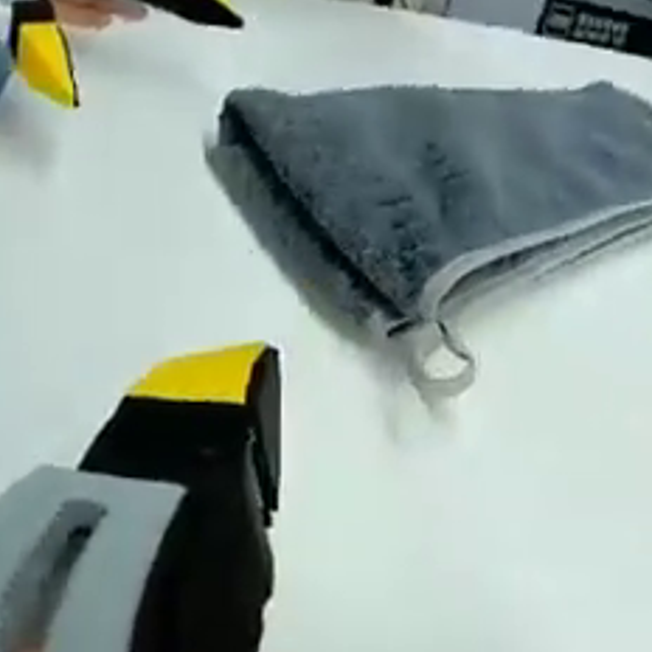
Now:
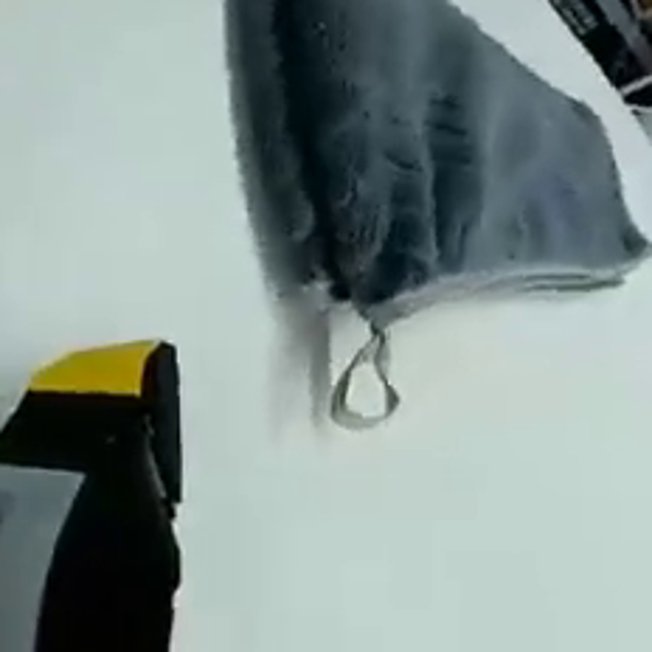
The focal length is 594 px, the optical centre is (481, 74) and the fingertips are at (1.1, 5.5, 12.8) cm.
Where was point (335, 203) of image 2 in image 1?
[356, 256]
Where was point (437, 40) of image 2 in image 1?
[400, 114]
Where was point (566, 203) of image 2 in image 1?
[608, 161]
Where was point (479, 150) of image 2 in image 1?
[470, 162]
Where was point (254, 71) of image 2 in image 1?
[261, 212]
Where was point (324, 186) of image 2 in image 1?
[343, 251]
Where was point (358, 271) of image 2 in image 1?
[392, 288]
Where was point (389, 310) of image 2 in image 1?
[431, 299]
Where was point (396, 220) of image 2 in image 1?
[402, 238]
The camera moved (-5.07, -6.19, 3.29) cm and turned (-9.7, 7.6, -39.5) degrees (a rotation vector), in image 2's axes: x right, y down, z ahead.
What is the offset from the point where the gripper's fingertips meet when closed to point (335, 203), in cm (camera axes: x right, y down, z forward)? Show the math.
Same point in image 1: (356, 256)
Lens distortion: small
Corrected for the turn = (356, 256) rotated by (9.7, -7.6, 39.5) degrees = (223, 15)
Disparity in y = 15 - 203 = -188 px
Pixels from centre = 15 - 74 = -59 px
Depth = (focal length · move down - pixels from centre · move ahead) / disparity = (594 · (-6.19) - (-59) · 3.29) / (-188) = (-3676.86 - (-194.11)) / (-188) = -3482.75 / (-188) = 18.5 cm
Right of the camera ≈ -4.7 cm
Down from the camera ≈ 4.2 cm
From the fingertips = (right, down, depth) - fingertips = (-4.7, 4.2, 18.5) - (1.1, 5.5, 12.8) = (-5.8, -1.3, 5.7) cm
Is that point where the fingertips would close? no
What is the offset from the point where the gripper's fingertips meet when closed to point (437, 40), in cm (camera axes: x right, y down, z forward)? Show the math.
Same point in image 1: (400, 114)
Lens distortion: small
Corrected for the turn = (400, 114) rotated by (9.7, -7.6, 39.5) degrees = (349, -70)
Disparity in y = -70 - 40 = -110 px
Pixels from centre = -70 - 74 = -144 px
Depth = (focal length · move down - pixels from centre · move ahead) / disparity = (594 · (-6.19) - (-144) · 3.29) / (-110) = (-3676.86 - (-473.76)) / (-110) = -3203.1 / (-110) = 29.1 cm
Right of the camera = (x - centre x) · depth / focal length = (437 - 481) · 29.1 / 594 = -2.2 cm
Down from the camera = (y - centre y) · depth / focal length = (40 - 74) · 29.1 / 594 = -1.7 cm
From the fingertips = (right, down, depth) - fingertips = (-2.2, -1.7, 29.1) - (1.1, 5.5, 12.8) = (-3.3, -7.2, 16.3) cm
Is that point where the fingertips would close? no
